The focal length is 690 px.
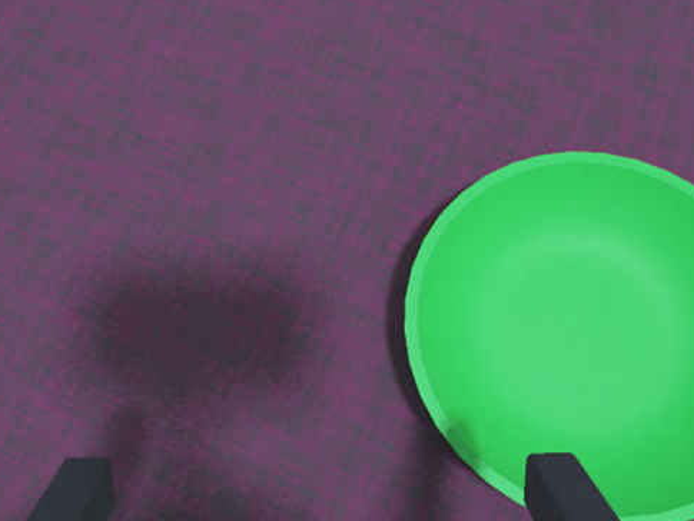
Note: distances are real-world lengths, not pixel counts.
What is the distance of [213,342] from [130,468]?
1.58 inches

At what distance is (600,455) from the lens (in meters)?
0.183

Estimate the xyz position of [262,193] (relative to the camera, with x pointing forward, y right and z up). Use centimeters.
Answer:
(20.7, -2.6, 2.0)

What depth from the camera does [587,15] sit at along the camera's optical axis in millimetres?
228

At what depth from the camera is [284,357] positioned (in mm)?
193

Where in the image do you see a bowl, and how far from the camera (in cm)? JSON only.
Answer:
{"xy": [603, 334], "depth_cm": 19.4}

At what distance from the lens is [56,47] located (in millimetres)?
220

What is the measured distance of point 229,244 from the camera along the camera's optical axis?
20.2 centimetres

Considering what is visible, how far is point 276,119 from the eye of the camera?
0.214m

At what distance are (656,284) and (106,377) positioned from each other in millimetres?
154

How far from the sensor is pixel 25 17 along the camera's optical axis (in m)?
0.223

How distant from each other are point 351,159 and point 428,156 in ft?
0.077

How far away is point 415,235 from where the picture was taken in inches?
8.06

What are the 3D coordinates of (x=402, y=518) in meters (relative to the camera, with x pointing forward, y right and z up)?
(0.182, 0.014, -0.067)
